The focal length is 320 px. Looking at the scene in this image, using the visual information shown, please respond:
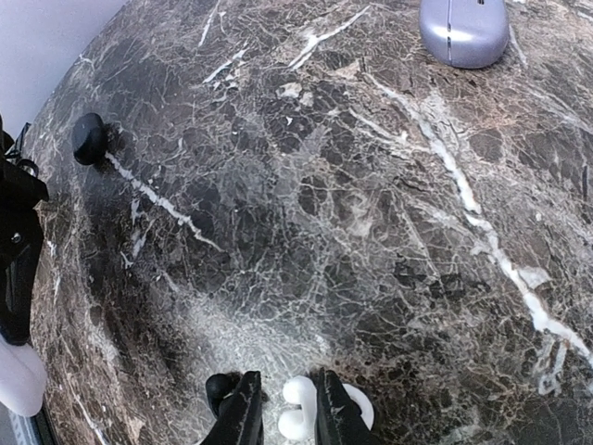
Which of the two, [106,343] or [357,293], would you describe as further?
[106,343]

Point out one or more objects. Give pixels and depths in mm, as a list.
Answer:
- white earbud [297, 426]: 108 mm
- black earbud [218, 389]: 126 mm

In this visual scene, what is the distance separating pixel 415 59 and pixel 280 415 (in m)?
0.187

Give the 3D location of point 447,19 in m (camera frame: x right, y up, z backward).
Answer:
(0.075, 0.096, -0.115)

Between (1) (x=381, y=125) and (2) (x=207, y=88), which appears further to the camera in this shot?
(2) (x=207, y=88)

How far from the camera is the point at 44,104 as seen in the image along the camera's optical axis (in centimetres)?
44.4

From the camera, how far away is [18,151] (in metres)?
0.440

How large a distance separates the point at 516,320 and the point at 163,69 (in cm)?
30.7

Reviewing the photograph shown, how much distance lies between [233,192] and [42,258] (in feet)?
0.817

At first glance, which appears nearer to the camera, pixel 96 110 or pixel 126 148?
pixel 126 148

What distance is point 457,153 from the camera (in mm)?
123

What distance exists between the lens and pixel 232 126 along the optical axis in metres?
0.185

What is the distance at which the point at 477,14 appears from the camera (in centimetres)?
10.8

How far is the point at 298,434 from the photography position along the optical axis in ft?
0.350

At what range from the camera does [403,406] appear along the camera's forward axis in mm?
103

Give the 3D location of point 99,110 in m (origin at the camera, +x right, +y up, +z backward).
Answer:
(-0.205, 0.122, -0.290)

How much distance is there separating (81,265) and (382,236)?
227 mm

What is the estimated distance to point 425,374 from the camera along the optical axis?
0.104 metres
